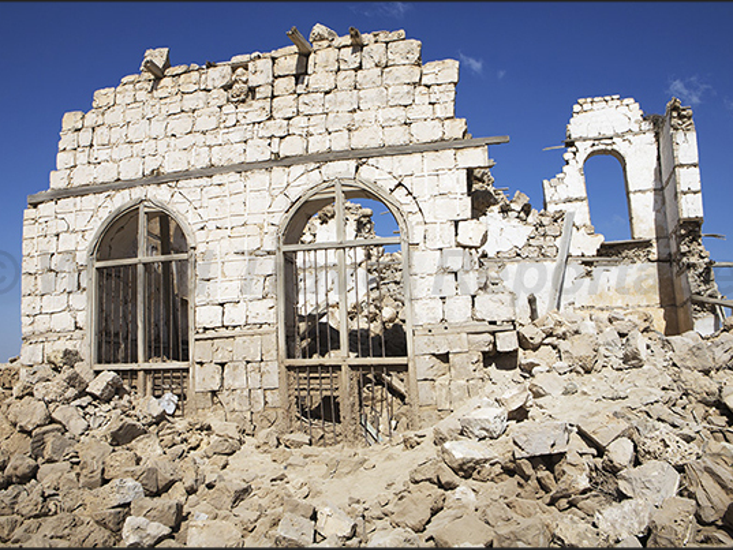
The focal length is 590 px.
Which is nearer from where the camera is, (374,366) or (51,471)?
(51,471)

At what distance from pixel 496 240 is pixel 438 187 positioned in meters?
7.11

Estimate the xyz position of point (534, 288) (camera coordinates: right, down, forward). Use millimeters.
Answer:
(4070, 330, 14384)

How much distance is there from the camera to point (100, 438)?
21.4 feet

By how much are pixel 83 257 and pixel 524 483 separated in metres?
6.61

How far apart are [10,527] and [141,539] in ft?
4.17

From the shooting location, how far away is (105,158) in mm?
8550

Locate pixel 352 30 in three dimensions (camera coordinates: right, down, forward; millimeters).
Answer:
(-180, -3207, 7756)

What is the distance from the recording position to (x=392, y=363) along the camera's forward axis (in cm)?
710

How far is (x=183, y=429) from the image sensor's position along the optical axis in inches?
277

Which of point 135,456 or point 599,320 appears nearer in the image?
point 135,456

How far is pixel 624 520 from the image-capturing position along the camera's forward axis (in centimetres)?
465

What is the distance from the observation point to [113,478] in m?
5.89

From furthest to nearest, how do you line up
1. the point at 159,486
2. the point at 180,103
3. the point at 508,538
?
the point at 180,103 → the point at 159,486 → the point at 508,538

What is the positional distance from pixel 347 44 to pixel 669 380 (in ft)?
18.6

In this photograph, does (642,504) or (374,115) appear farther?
(374,115)

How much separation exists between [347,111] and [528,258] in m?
7.57

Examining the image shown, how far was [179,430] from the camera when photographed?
274 inches

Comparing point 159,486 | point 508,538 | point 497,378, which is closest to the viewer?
point 508,538

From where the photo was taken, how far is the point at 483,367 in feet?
23.1

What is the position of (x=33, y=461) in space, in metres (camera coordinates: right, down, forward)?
(-3.40, 1.91, 6.00)

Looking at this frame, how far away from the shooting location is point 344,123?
25.5 feet

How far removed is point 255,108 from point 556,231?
8460 mm
